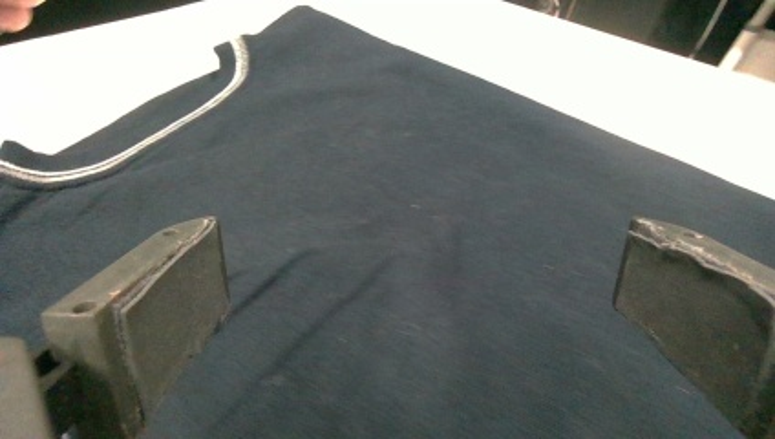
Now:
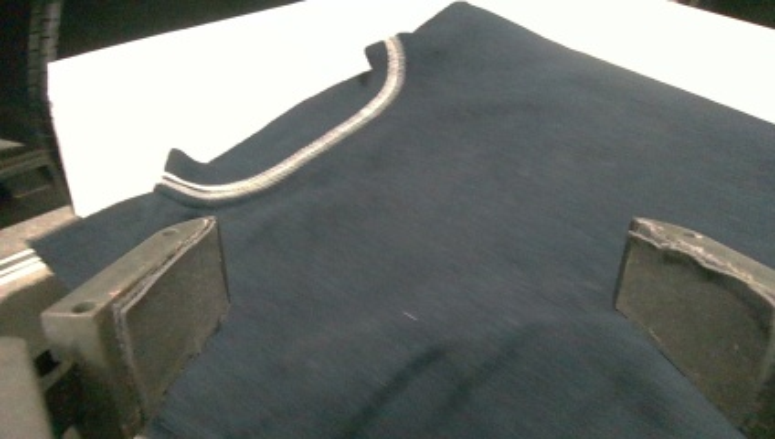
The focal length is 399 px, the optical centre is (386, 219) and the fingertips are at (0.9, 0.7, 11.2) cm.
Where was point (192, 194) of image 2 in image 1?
[31, 179]
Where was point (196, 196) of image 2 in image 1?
[36, 180]
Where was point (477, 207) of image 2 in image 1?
[289, 173]
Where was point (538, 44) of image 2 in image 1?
[365, 41]
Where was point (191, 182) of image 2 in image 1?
[30, 169]
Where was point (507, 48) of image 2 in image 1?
[339, 45]
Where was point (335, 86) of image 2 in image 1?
[185, 84]
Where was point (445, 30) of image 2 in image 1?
[286, 31]
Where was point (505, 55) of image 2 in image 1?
[336, 51]
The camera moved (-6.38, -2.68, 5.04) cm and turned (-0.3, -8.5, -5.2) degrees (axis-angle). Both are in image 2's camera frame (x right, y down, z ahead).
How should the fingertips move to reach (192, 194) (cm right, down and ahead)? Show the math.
In image 1: (31, 179)
Lens distortion: small
Without the rotation = (31, 179) rotated by (0.3, 8.5, 5.2) degrees = (129, 155)
Parallax in x = 129 - 192 = -63 px
Pixels from centre = 129 - 386 = -257 px
Depth = (focal length * move right - pixels from centre * move ahead) / parallax = (399 * (-6.38) - (-257) * 5.04) / (-63) = (-2545.62 - (-1295.28)) / (-63) = -1250.34 / (-63) = 19.8 cm
Right of the camera = (x - centre x) * depth / focal length = (192 - 386) * 19.8 / 399 = -9.6 cm
Down from the camera = (y - centre y) * depth / focal length = (194 - 219) * 19.8 / 399 = -1.2 cm
Offset = (right, down, depth) - fingertips = (-9.6, -1.2, 19.8) - (0.9, 0.7, 11.2) = (-10.5, -1.9, 8.6) cm
Between the fingers? no
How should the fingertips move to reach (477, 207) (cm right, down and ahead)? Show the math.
In image 1: (289, 173)
Lens distortion: small
Without the rotation = (289, 173) rotated by (0.3, 8.5, 5.2) degrees = (354, 166)
Parallax in x = 354 - 477 = -123 px
Pixels from centre = 354 - 386 = -32 px
Depth = (focal length * move right - pixels from centre * move ahead) / parallax = (399 * (-6.38) - (-32) * 5.04) / (-123) = (-2545.62 - (-161.28)) / (-123) = -2384.34 / (-123) = 19.4 cm
Right of the camera = (x - centre x) * depth / focal length = (477 - 386) * 19.4 / 399 = 4.4 cm
Down from the camera = (y - centre y) * depth / focal length = (207 - 219) * 19.4 / 399 = -0.6 cm
Offset = (right, down, depth) - fingertips = (4.4, -0.6, 19.4) - (0.9, 0.7, 11.2) = (3.5, -1.3, 8.2) cm
Between the fingers? no
